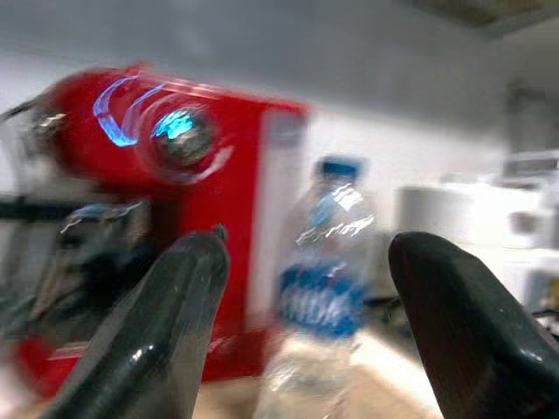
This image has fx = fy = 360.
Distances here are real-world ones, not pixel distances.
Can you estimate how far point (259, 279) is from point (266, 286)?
~11 millimetres
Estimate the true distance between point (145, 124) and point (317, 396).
~239 millimetres
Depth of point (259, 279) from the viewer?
~348 millimetres
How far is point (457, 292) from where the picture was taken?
~66 millimetres
